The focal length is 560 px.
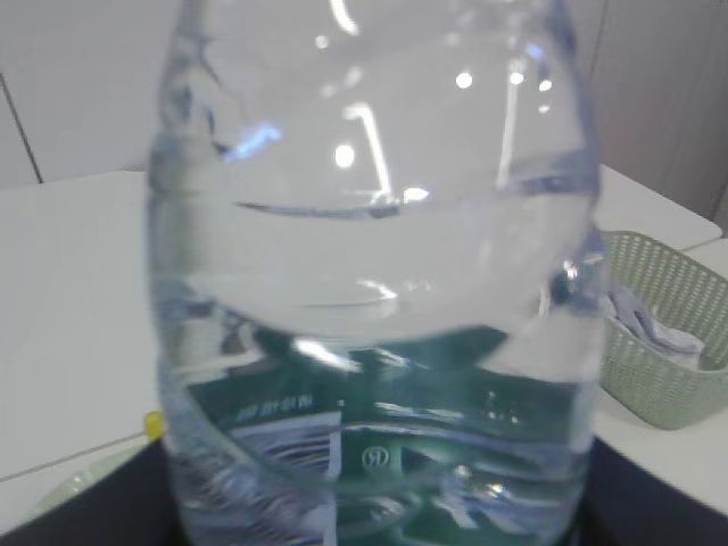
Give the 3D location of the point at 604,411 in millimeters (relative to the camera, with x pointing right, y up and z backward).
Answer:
(234, -153, -550)

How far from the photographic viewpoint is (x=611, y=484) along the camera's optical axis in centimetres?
7.4

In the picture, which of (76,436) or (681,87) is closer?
(76,436)

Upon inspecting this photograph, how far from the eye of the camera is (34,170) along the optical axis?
0.93 meters

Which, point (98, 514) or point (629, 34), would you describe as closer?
point (98, 514)

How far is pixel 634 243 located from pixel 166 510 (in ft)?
2.18

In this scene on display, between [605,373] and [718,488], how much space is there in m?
0.13

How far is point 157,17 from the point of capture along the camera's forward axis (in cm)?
88.5

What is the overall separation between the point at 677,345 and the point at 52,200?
2.925 ft

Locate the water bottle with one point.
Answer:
(375, 286)

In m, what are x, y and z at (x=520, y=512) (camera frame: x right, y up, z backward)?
(0.027, -0.044, -0.097)

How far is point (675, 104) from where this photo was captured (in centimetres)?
143.3

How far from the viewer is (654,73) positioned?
134.0cm

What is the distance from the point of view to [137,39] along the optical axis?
0.89m

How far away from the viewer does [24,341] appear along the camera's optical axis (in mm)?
628

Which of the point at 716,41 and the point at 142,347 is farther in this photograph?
the point at 716,41

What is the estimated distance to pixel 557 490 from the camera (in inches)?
3.09

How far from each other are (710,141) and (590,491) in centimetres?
182.4
